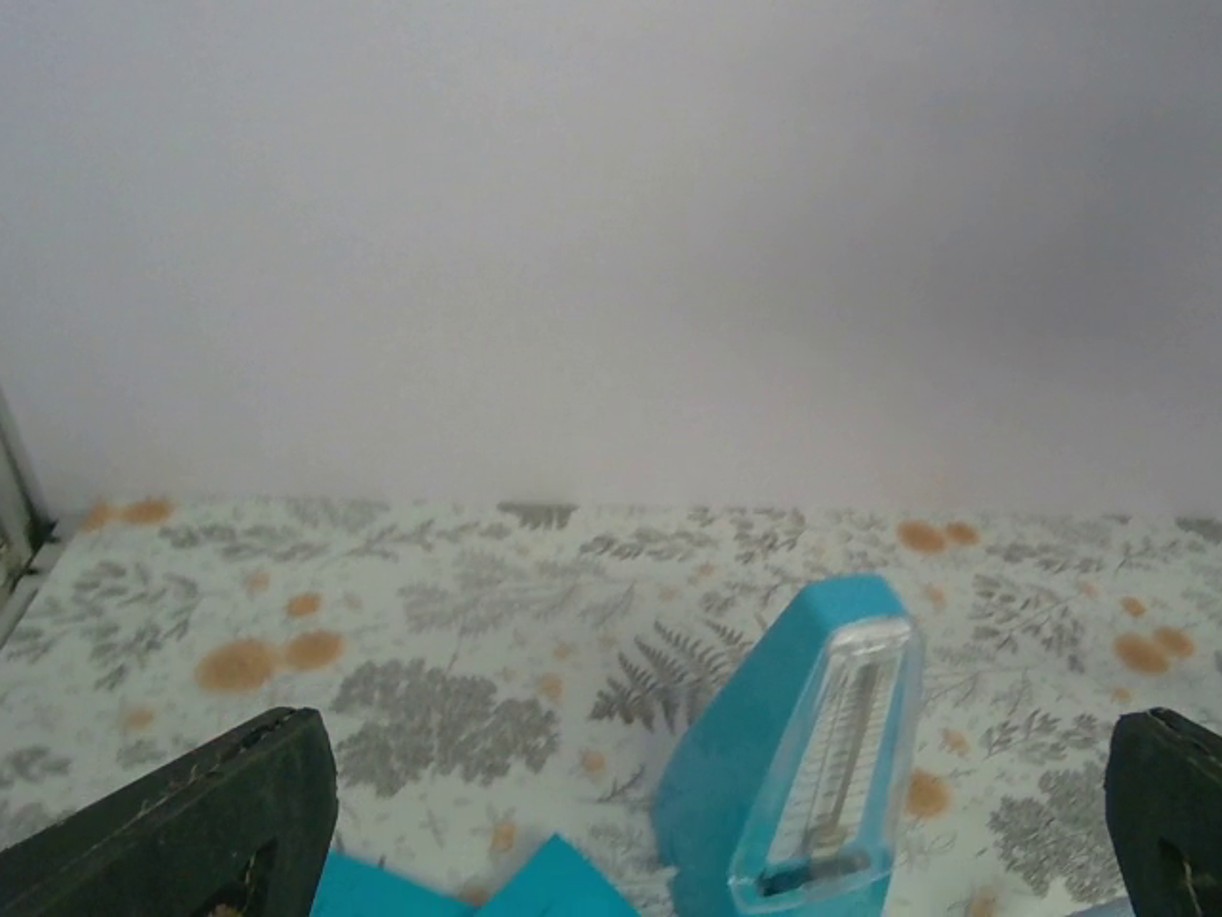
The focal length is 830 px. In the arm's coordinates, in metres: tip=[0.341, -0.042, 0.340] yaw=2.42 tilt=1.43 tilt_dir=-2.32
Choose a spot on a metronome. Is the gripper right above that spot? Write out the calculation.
Metronome: at (783, 782)
Spot straight below the gripper: below the picture
Gap right in the picture ≈ 0.061 m
Gap up in the picture ≈ 0.146 m
Picture right, in the arm's axes = (cos(yaw), sin(yaw)) = (cos(2.42), sin(2.42)) = (-0.751, 0.661)
Picture up, in the arm's axes = (-sin(yaw), cos(yaw)) = (-0.661, -0.751)
Move = gap right × picture right + gap up × picture up = 0.061 × (-0.751, 0.661) + 0.146 × (-0.661, -0.751) = (-0.142, -0.069) m
Target = tip + move = (0.341, -0.042) + (-0.142, -0.069) = (0.199, -0.111) m
Distance to move = √((-0.142)² + (-0.069)²) = 0.158 m
Lined up (within 0.02 m)? 0.158 ≥ 0.02, so no
